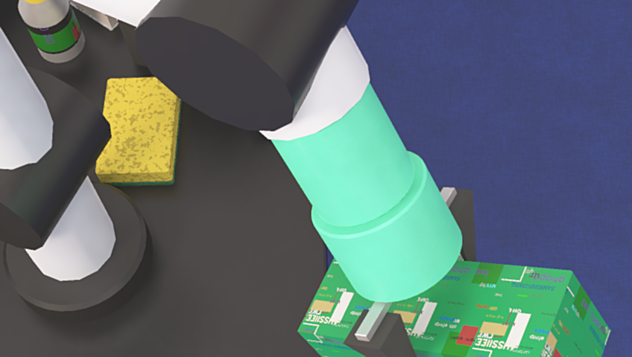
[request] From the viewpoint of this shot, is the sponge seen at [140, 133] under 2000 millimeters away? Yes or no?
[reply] Yes.
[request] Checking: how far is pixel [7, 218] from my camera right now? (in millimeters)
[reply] 877
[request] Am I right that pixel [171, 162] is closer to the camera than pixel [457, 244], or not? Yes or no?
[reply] No.
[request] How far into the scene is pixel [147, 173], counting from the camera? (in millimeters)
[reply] 1084
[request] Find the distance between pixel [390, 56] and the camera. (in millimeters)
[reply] 1990
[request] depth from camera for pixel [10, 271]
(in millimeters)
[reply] 1033
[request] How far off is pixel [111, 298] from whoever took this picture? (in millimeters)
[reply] 1019
